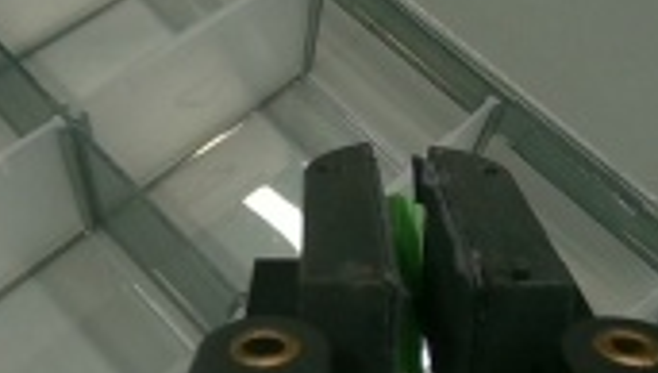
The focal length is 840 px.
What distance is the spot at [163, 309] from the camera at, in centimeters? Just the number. 17.3
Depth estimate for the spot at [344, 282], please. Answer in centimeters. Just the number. 7.6
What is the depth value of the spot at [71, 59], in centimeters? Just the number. 20.3
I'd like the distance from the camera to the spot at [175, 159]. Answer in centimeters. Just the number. 19.0
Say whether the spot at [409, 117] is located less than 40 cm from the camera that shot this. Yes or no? Yes.
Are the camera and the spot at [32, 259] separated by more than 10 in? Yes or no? No.
